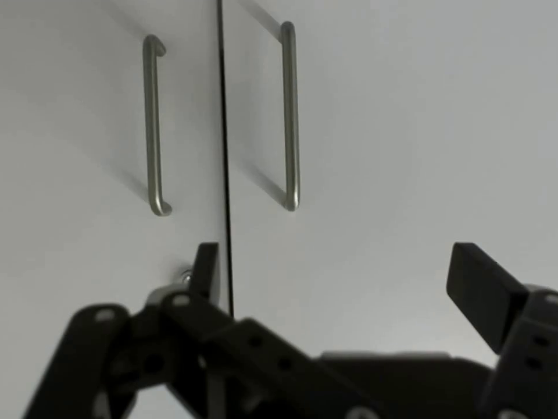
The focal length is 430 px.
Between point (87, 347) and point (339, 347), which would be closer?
point (87, 347)

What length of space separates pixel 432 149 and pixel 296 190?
0.091 meters

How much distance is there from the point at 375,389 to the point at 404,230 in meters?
0.204

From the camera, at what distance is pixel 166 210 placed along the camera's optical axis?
27.3 cm

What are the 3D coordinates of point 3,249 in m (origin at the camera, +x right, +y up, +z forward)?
(-0.189, -0.028, 0.281)

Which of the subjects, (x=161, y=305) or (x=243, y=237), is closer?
(x=161, y=305)

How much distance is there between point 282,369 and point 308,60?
230mm

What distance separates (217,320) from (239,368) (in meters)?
0.021

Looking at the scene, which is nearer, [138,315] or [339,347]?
[138,315]

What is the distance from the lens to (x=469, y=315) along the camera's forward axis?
14.9 centimetres

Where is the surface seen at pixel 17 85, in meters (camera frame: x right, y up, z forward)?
(-0.176, 0.084, 0.277)

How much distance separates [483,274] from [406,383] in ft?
0.214

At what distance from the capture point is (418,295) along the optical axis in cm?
28.2

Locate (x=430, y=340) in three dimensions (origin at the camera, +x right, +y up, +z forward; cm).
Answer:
(9.7, -8.5, 28.3)

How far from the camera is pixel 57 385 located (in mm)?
82

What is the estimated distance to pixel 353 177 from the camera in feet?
0.912

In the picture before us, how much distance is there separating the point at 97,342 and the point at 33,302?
0.229 m

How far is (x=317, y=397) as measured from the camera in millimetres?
74

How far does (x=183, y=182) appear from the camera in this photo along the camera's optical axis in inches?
11.01

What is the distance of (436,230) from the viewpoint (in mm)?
280

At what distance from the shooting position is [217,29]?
27.7 centimetres

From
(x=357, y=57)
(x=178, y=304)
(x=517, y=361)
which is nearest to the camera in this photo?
(x=517, y=361)

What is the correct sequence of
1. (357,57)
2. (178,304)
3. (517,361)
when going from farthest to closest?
(357,57)
(178,304)
(517,361)
